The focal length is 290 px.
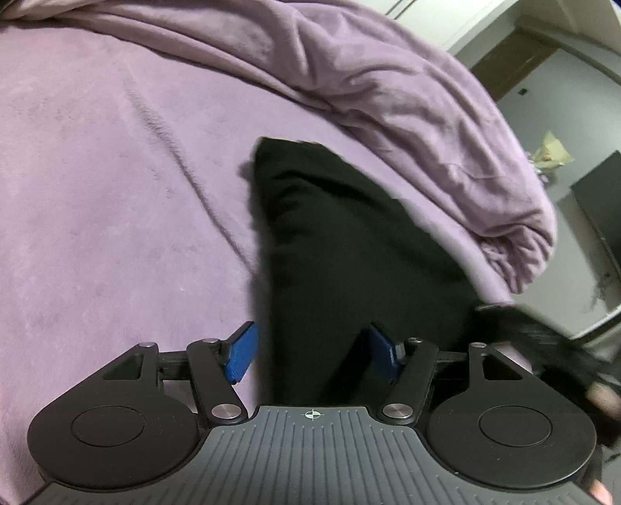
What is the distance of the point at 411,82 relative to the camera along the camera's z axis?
380mm

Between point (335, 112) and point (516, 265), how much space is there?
49.6 cm

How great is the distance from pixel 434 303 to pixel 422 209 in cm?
29.0

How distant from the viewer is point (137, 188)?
17.8cm

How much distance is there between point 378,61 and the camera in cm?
34.9

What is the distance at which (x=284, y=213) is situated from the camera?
0.189 m

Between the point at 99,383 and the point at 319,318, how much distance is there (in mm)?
108

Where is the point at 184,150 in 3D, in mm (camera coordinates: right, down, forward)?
(-109, -91, 221)

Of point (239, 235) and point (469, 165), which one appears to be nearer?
point (239, 235)

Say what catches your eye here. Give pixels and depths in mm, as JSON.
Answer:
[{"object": "black garment", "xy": [342, 249], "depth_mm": 172}, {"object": "purple bed cover", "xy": [97, 202], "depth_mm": 153}, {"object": "rumpled purple blanket", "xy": [388, 101], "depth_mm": 380}]

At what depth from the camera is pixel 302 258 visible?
0.162 metres

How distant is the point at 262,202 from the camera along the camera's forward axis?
0.239 m

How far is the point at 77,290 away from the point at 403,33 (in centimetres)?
57.1

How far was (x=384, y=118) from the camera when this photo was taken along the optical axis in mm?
399

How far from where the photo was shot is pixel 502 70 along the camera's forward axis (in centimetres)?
219.8

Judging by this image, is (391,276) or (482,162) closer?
(391,276)

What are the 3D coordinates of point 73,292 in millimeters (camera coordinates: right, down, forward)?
(-132, 20, 119)

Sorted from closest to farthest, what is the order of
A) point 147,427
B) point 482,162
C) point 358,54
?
point 147,427, point 358,54, point 482,162
